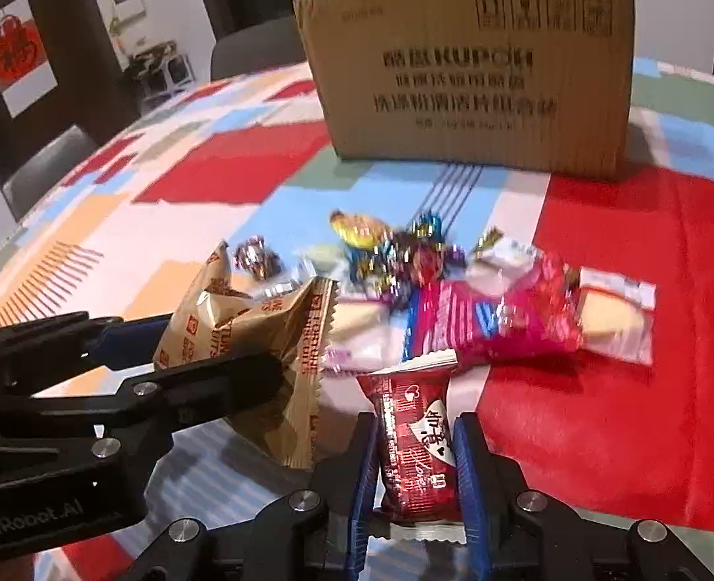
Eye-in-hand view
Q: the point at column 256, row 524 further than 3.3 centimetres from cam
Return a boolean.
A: True
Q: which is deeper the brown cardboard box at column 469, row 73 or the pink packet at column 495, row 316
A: The brown cardboard box
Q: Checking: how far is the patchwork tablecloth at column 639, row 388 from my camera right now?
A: Around 13.7 centimetres
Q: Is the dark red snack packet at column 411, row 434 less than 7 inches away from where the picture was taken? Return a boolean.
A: True
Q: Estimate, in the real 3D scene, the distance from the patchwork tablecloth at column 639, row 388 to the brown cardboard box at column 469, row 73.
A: Around 21.3 centimetres
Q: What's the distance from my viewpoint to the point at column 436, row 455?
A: Around 10.4 centimetres
